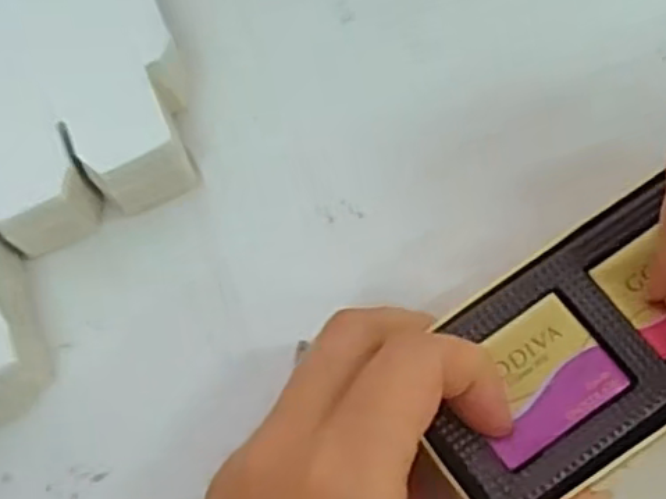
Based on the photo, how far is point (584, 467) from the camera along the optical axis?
0.672ft

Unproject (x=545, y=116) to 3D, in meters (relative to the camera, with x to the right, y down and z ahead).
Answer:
(0.072, -0.045, 0.286)

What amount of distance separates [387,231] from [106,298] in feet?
0.289

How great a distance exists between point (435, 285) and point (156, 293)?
0.085 m

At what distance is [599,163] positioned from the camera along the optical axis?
0.902ft

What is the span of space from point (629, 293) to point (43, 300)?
0.172 meters

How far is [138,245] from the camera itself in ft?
0.897

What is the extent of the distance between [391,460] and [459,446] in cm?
3.9

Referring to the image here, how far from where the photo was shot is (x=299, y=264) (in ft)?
0.879

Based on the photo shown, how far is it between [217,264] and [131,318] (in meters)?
0.030

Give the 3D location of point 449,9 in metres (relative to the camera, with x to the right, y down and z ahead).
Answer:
(0.042, -0.084, 0.303)

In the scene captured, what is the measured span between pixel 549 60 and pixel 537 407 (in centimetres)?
13.5

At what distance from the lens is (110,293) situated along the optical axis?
267 millimetres

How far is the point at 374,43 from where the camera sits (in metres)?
0.301

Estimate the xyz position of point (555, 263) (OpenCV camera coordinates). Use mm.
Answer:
(61, 4, 228)

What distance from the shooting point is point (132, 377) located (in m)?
0.259

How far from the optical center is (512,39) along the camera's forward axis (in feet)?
0.975

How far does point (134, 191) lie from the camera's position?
268 millimetres
